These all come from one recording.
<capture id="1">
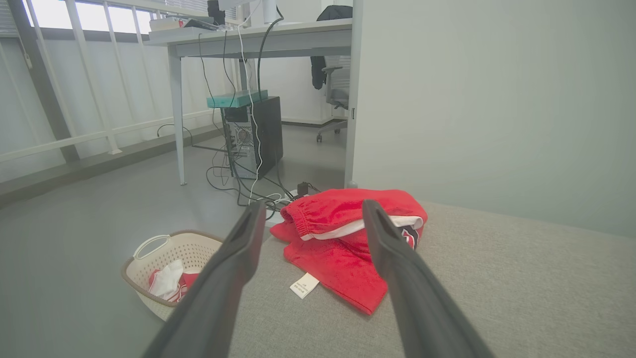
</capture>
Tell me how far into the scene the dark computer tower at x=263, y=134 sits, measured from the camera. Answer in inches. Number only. 60.1
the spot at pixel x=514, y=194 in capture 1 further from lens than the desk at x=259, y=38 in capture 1 Nope
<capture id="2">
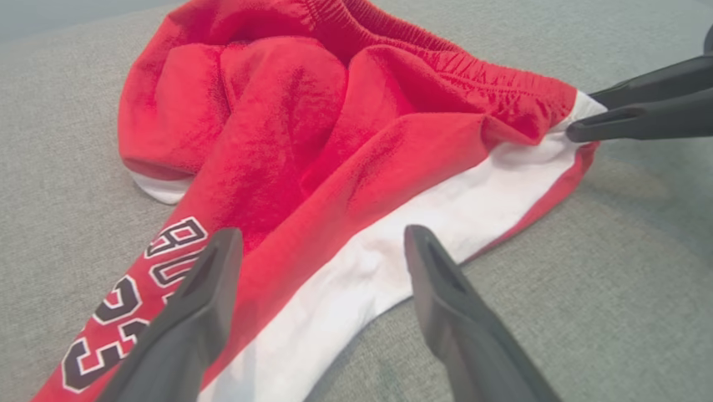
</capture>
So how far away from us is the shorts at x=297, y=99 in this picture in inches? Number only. 6.8
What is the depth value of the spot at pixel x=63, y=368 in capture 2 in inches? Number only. 4.9
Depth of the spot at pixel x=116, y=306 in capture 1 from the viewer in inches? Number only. 31.2
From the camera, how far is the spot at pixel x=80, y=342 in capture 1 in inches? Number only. 26.4
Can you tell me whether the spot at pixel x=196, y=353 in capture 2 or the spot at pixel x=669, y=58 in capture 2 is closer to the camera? spot at pixel x=196, y=353 in capture 2
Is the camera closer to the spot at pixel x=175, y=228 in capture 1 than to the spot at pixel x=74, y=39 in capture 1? Yep
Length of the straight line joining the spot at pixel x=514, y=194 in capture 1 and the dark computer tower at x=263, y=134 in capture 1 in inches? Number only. 49.6
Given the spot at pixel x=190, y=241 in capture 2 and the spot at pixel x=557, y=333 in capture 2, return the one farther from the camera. spot at pixel x=557, y=333 in capture 2
